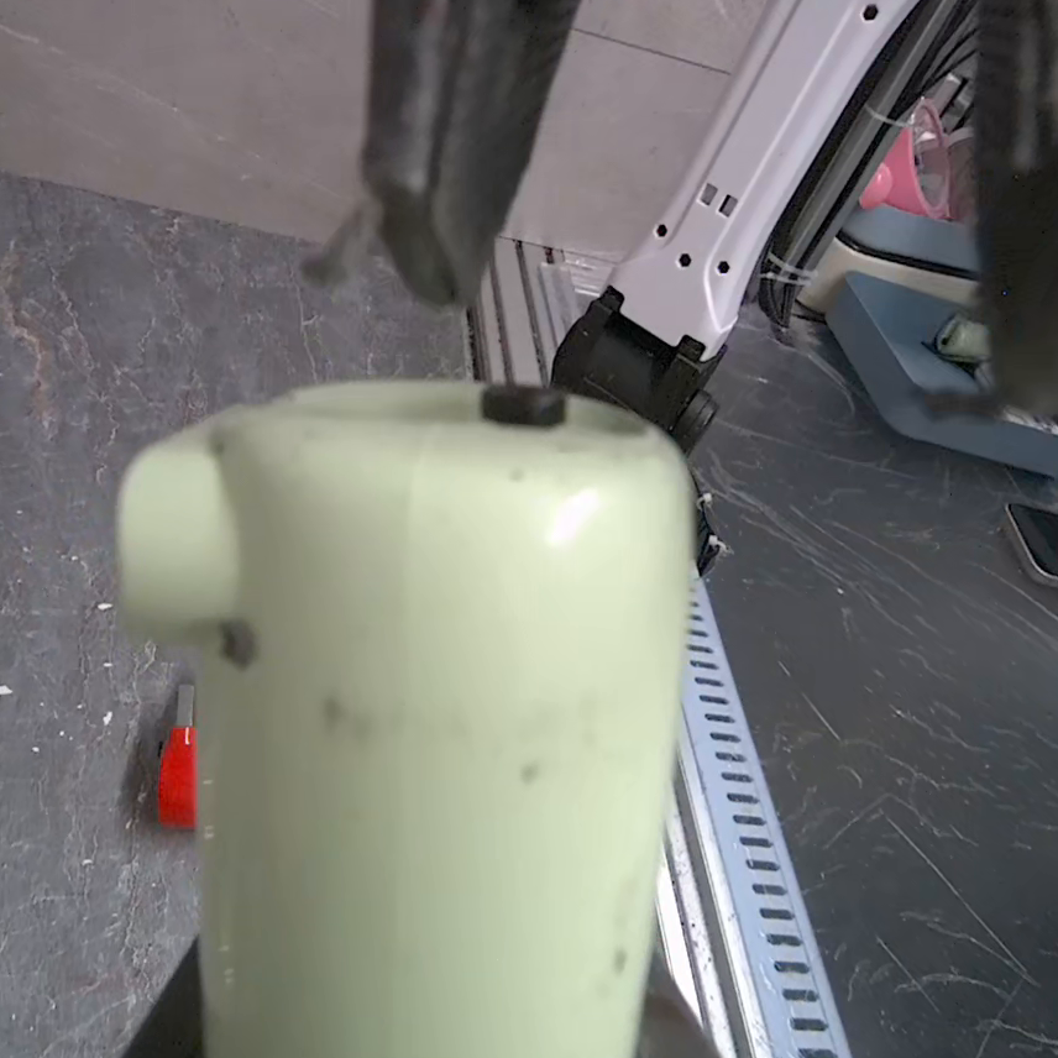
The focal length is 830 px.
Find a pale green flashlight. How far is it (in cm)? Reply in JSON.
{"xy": [427, 755], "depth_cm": 5.5}
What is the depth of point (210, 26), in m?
0.648
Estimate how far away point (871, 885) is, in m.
0.421
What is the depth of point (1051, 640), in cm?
57.8
